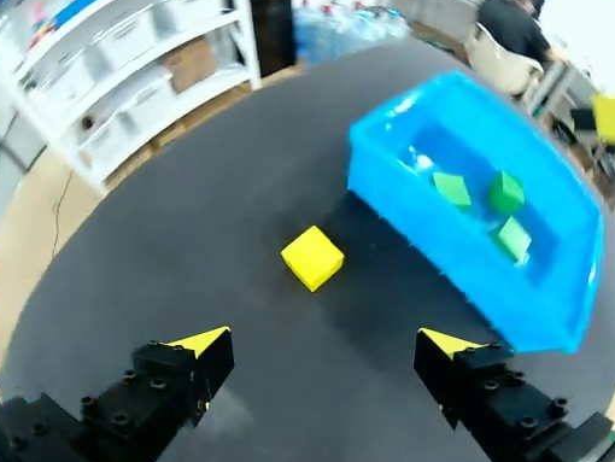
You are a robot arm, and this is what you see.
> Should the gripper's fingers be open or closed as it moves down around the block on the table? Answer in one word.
Open
> What distance is the yellow cube at x=311, y=258 from the camera at? Measure in m.
0.167
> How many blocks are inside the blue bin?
Three blocks
> What depth would a depth sensor at the camera report for the spot at pixel x=180, y=133? Measure in m.
1.245
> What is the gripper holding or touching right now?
The gripper is open and isn't holding or touching anything.
